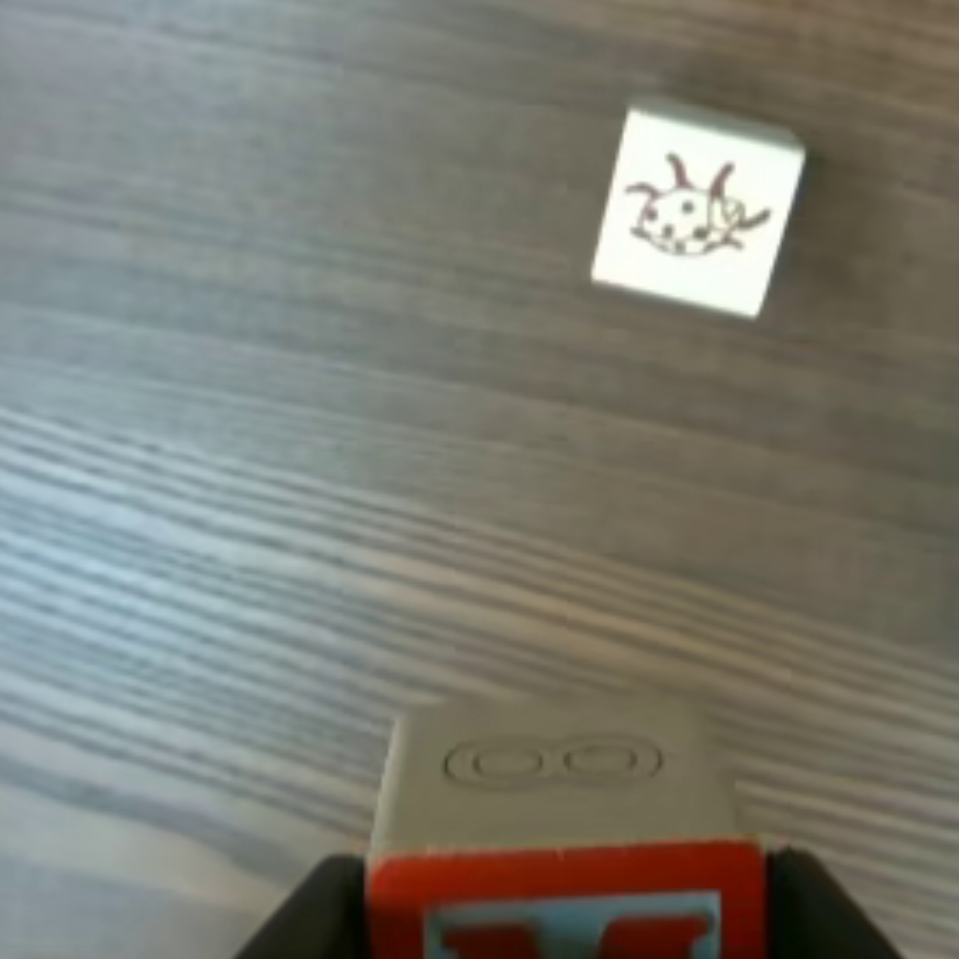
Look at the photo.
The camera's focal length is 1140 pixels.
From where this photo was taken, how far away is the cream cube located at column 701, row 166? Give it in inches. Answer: The cream cube located at column 701, row 166 has a depth from the camera of 7.4in.
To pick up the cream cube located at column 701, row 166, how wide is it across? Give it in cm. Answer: Measured across, the cream cube located at column 701, row 166 comes to 2.9cm.
